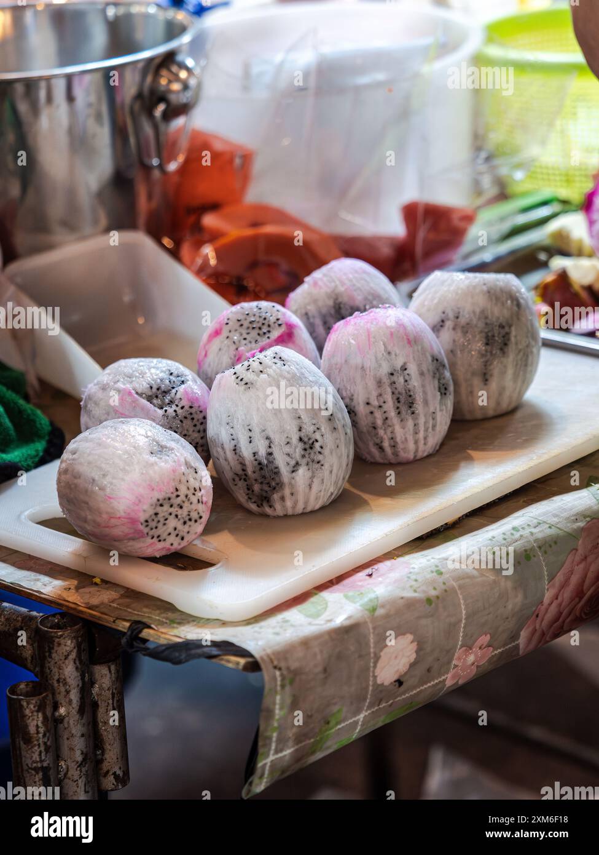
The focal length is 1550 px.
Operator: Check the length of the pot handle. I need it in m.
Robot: 0.091
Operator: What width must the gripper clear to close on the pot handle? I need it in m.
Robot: 0.045
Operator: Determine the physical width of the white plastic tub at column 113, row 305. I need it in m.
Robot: 0.135
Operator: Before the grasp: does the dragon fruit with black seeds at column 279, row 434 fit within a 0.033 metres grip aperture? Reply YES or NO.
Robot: NO
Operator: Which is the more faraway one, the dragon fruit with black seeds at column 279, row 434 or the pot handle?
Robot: pot handle
